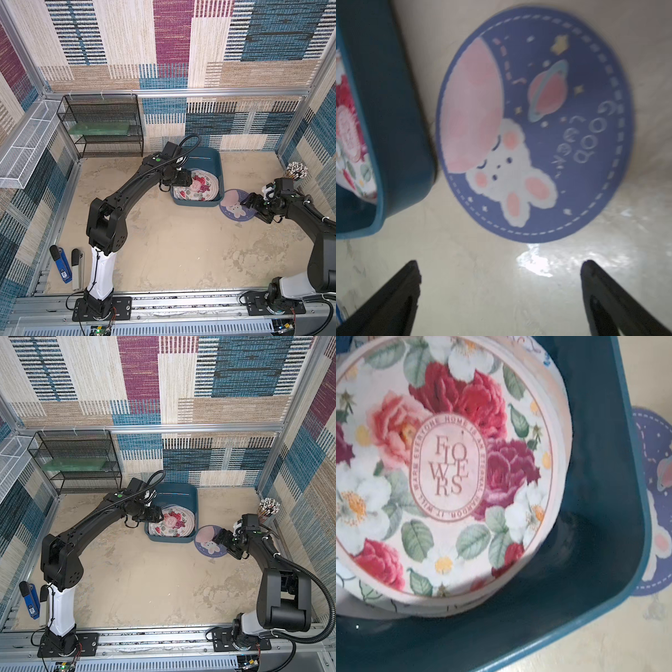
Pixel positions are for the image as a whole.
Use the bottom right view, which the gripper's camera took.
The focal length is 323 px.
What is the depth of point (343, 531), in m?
0.20
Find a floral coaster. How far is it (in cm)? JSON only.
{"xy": [431, 458], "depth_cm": 21.6}
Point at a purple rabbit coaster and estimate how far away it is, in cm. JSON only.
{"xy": [669, 498], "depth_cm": 32.9}
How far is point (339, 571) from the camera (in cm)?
19.9
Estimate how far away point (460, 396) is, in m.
0.22
